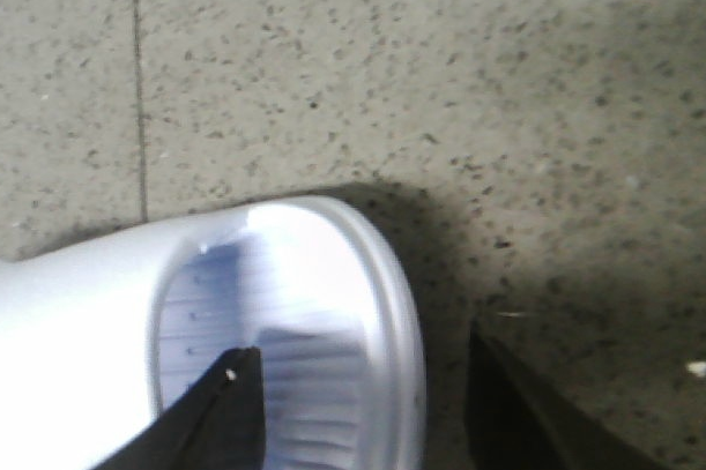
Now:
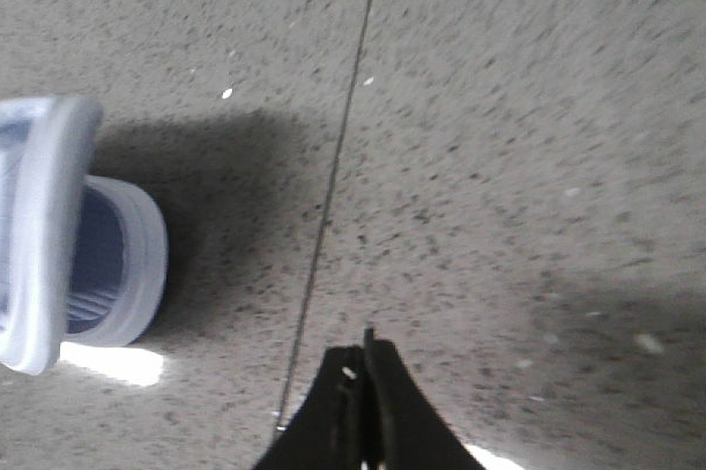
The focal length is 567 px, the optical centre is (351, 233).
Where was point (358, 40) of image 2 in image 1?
[139, 98]
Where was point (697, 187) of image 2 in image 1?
[640, 224]
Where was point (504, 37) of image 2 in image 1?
[328, 59]
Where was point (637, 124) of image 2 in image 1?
[534, 148]
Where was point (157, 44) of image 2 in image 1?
out of view
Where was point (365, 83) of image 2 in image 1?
[161, 156]
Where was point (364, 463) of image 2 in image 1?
on the gripper
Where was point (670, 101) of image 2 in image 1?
[571, 106]
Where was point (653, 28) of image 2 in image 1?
[521, 8]
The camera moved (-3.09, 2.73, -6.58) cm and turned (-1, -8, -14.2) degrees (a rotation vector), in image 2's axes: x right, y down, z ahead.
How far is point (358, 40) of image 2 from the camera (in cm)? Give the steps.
Same point in image 1: (139, 98)
Lens distortion: small
Corrected for the turn = (139, 98) rotated by (1, 8, 14.2) degrees = (263, 56)
Disparity in x = 263 - 358 = -95 px
Pixels from centre = 263 - 351 = -88 px
Depth = (focal length * move right - pixels from centre * move ahead) / disparity = (567 * (-3.09) - (-88) * (-6.58)) / (-95) = (-1752.03 - 579.04) / (-95) = -2331.07 / (-95) = 24.5 cm
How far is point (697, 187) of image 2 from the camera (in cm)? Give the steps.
Same point in image 1: (640, 224)
Lens distortion: small
Corrected for the turn = (640, 224) rotated by (1, 8, 14.2) degrees = (741, 301)
Disparity in y = 301 - 187 = 114 px
Pixels from centre = 301 - 233 = 68 px
Depth = (focal length * move down - pixels from centre * move ahead) / disparity = (567 * 2.73 - 68 * (-6.58)) / 114 = (1547.91 - (-447.44)) / 114 = 1995.35 / 114 = 17.5 cm
